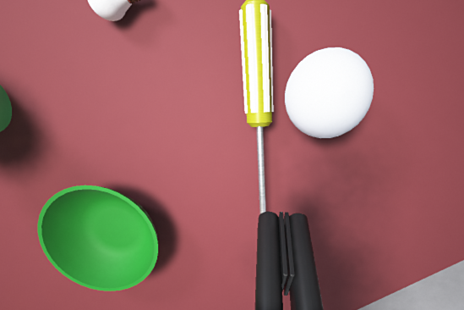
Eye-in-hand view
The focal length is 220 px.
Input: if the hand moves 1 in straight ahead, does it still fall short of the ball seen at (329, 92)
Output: Yes.
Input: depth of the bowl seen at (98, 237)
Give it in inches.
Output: Maybe 8.0 in.
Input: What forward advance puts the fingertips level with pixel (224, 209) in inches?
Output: 2.4 in or so.
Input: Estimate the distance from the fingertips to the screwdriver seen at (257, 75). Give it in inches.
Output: It measures 4.0 in.
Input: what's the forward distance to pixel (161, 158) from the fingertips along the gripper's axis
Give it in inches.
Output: Pixel (161, 158) is 3.2 in ahead.
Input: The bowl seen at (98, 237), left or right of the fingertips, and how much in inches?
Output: For the bowl seen at (98, 237): 6.2 in to the left.
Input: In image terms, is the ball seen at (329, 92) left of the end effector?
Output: No.
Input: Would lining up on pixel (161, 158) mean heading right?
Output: No.
